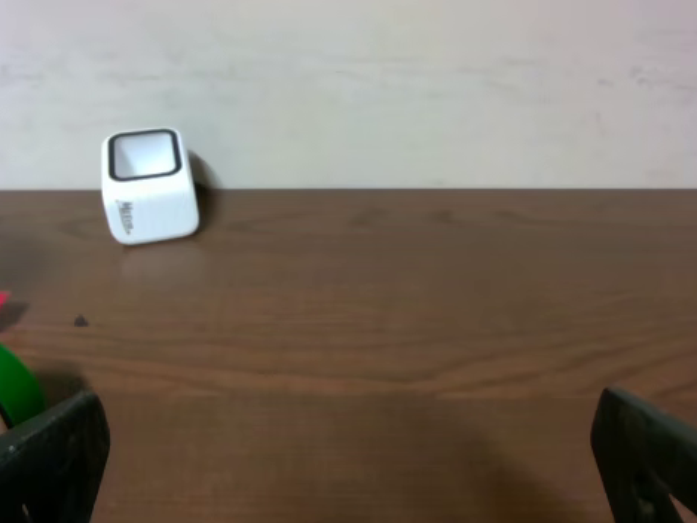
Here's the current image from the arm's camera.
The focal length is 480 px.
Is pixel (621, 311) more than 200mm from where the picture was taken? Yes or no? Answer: Yes
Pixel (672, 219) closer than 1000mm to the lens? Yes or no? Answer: Yes
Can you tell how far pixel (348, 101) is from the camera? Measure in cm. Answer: 55.1cm
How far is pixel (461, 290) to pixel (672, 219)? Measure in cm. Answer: 28.8cm
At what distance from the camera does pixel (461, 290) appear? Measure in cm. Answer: 41.9cm
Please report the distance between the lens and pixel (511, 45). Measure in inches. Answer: 20.2in
